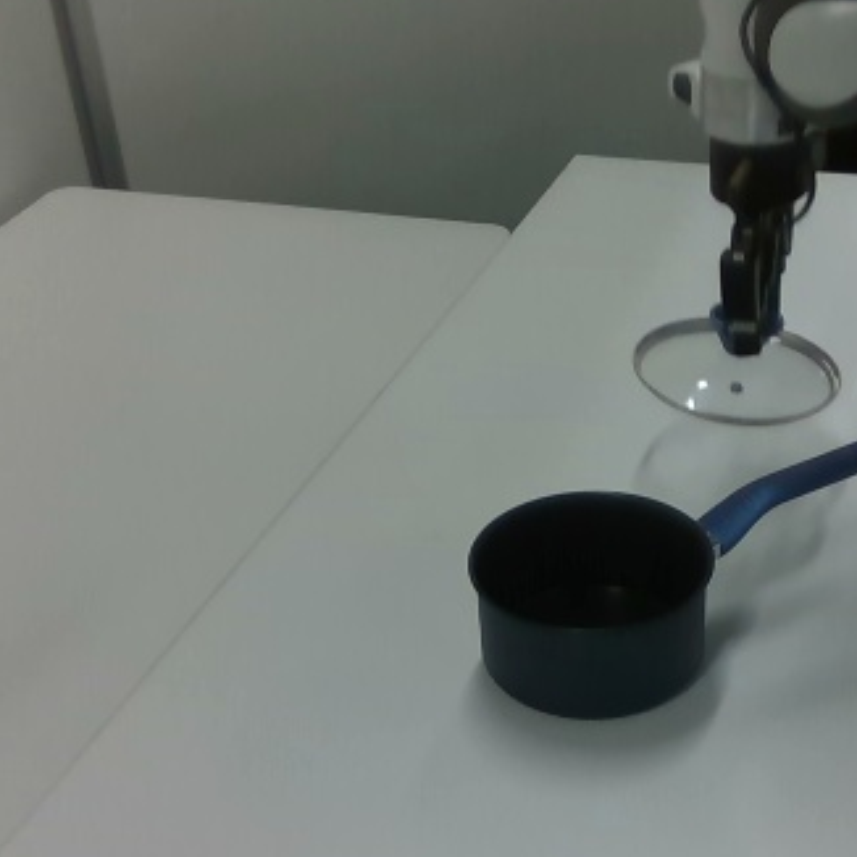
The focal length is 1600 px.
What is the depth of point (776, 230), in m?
1.21
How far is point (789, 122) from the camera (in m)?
1.14
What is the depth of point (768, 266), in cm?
122.1
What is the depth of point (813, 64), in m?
1.00
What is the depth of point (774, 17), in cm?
100.6
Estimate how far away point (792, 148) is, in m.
1.17
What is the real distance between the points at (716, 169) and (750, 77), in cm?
8.3
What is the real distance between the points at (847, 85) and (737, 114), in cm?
15.1
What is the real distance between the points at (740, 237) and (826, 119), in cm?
17.0
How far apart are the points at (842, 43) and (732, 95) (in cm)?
15.8
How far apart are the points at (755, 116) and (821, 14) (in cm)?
15.5
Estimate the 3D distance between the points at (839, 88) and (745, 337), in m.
0.28
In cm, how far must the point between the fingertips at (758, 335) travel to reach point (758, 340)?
3.8
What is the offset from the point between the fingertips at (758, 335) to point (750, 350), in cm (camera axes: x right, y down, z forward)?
-1.2, 1.8, -3.6
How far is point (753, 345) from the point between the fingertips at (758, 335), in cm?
4.4
